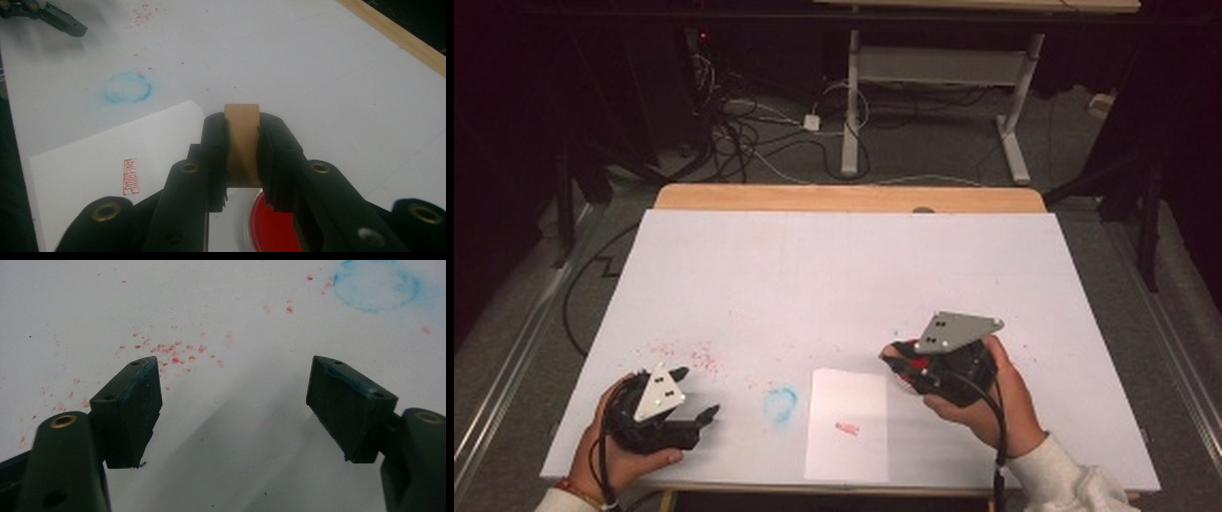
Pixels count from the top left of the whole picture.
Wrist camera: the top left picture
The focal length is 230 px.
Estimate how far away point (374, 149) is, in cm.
24.0
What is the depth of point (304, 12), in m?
0.37
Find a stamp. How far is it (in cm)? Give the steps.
Location: (242, 142)
Endpoints: (242, 104), (243, 187)
Span in pixels = sqrt((243 - 242)^2 + (187 - 104)^2) = 83 px
True span ≈ 3.9 cm
Depth = focal length * true span / span in pixels = 230 * 3.9 / 83 = 10.8 cm
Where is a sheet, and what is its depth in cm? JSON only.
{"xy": [104, 173], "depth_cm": 19.3}
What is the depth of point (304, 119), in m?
0.25
